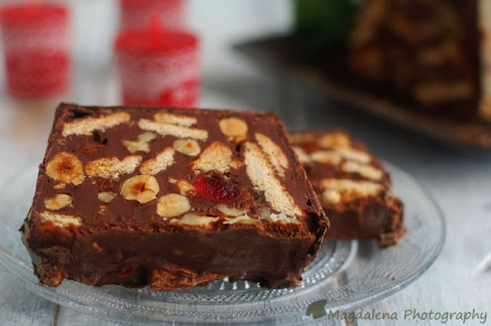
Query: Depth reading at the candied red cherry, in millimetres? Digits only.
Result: 333
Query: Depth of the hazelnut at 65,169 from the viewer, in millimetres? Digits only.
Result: 336
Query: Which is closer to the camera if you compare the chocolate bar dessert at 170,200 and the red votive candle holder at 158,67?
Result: chocolate bar dessert
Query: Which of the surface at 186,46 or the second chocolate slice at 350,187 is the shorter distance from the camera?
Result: second chocolate slice at 350,187
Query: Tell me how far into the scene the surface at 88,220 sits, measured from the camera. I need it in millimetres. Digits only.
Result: 317
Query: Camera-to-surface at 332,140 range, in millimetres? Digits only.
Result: 411
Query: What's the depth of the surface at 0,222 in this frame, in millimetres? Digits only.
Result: 360
